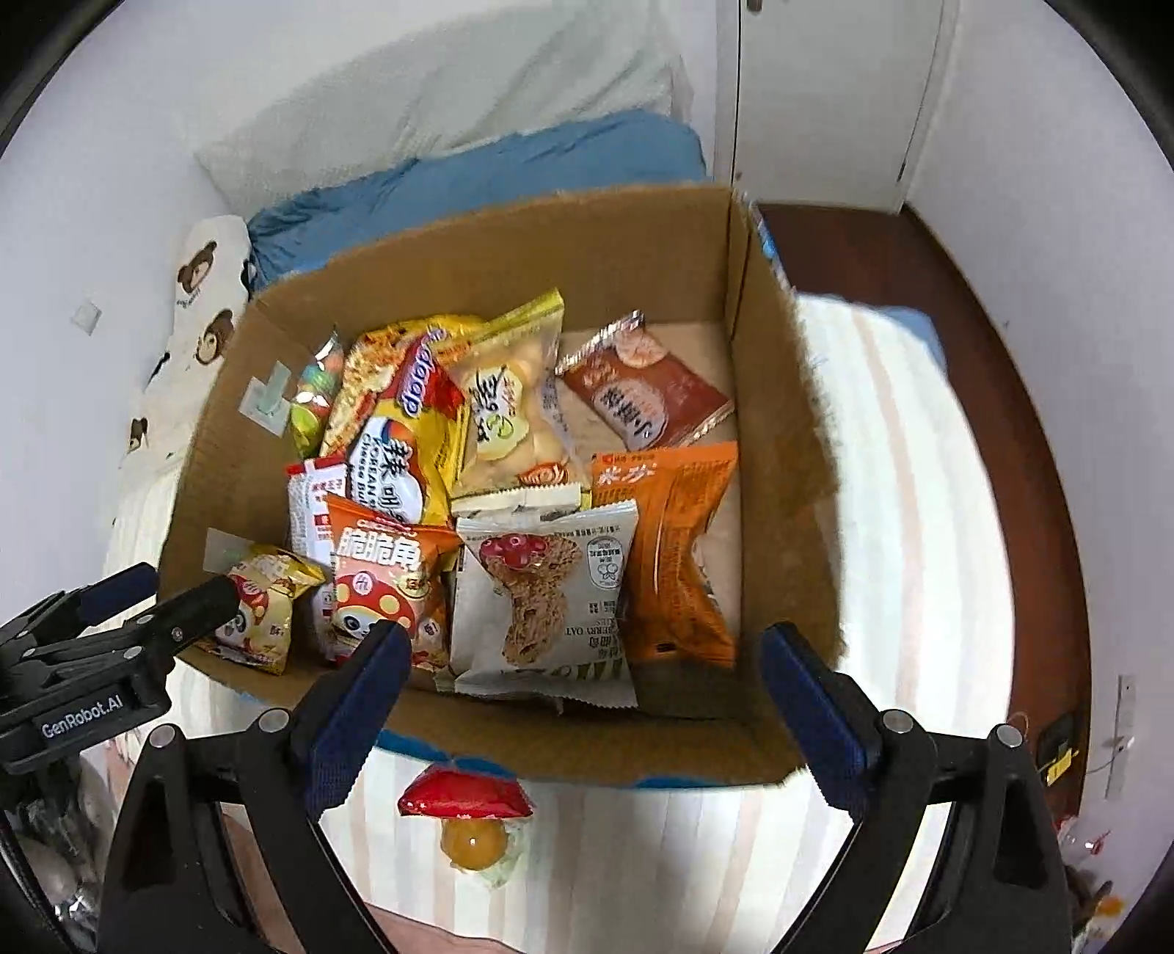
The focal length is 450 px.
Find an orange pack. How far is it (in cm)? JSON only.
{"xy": [676, 551], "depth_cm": 19.5}
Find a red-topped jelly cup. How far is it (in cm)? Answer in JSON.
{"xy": [474, 823], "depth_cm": 20.0}
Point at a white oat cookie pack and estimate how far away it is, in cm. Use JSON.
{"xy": [544, 595], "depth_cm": 18.3}
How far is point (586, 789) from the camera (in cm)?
20.5
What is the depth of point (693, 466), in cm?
21.8
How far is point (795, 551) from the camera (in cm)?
15.4
